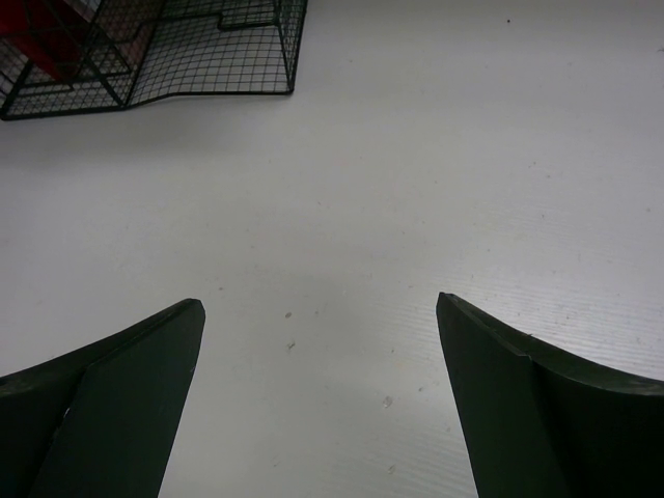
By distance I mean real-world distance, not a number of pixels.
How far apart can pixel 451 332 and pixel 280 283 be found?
0.25 m

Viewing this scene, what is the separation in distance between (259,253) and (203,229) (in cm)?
6.8

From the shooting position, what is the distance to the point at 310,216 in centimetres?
39.7

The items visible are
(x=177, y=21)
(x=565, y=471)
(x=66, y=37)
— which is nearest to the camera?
(x=565, y=471)

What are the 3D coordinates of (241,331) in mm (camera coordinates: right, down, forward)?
(-80, 69, 354)

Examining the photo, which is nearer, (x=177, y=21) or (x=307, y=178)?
(x=307, y=178)

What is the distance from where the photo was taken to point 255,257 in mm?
385

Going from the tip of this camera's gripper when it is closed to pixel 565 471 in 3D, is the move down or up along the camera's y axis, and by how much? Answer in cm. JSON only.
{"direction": "down", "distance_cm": 1.8}

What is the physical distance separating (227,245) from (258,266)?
0.04 m

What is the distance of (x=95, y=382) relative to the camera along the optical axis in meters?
0.08

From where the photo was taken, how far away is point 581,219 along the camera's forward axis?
358mm

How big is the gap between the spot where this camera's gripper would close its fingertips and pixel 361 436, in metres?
0.20

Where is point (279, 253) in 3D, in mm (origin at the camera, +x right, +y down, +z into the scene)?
(-51, 2, 383)

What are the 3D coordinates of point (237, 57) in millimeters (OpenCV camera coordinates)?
(-124, -248, 519)

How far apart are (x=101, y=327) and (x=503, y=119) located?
0.44 m

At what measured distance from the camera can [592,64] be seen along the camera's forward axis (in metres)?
0.43

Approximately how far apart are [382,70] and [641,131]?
0.27 metres

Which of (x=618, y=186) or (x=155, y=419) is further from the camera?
(x=618, y=186)

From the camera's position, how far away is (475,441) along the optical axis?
0.11 metres

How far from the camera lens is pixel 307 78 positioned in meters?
0.49

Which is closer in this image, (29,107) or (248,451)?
(248,451)

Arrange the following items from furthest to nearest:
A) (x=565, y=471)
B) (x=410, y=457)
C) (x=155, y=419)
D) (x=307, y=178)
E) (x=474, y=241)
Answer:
(x=307, y=178), (x=474, y=241), (x=410, y=457), (x=155, y=419), (x=565, y=471)

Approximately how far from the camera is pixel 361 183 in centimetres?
40.7

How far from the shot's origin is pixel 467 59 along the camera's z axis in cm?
46.4

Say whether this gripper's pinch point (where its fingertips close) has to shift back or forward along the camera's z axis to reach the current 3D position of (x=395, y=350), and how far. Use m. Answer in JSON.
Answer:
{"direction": "forward", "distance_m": 0.180}

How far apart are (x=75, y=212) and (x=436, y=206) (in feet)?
1.25

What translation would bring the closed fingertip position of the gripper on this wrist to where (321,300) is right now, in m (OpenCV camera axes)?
(-0.006, 0.023, 0.207)
